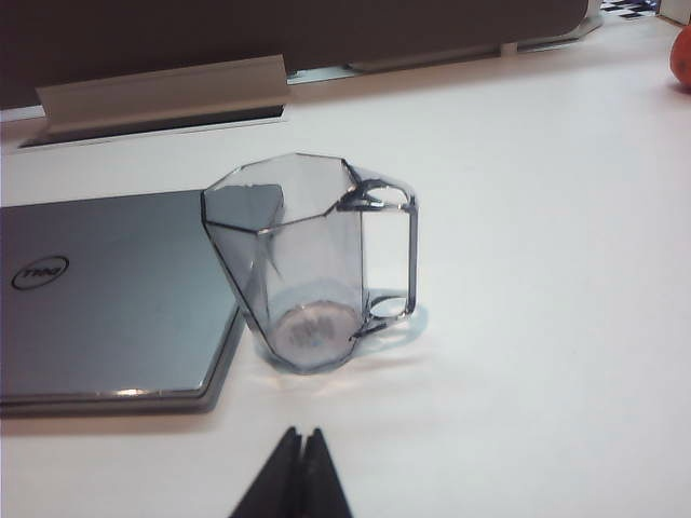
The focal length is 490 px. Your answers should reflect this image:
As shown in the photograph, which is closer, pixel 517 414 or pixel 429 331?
pixel 517 414

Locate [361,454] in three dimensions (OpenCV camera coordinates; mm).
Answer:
(4, 93, 231)

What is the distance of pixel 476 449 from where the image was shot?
226 millimetres

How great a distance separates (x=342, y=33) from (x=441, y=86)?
0.162 metres

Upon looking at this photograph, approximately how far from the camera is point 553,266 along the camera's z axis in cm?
32.4

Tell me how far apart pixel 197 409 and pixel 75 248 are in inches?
7.88

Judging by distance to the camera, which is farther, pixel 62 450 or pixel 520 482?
pixel 62 450

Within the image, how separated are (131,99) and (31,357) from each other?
538 mm

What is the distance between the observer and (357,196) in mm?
229

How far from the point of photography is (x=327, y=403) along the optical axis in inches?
10.15

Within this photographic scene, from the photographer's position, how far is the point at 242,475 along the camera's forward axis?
0.231m

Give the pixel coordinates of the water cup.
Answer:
[307,259]

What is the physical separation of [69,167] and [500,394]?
56.2cm

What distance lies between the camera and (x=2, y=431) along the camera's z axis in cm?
27.1

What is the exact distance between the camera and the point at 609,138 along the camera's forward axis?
46.1 centimetres

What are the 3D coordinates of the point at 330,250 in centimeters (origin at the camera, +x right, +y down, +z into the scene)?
(-1.0, -0.3, 23.3)

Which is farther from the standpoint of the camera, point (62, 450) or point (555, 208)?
point (555, 208)

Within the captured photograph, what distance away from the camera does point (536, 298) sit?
301 millimetres
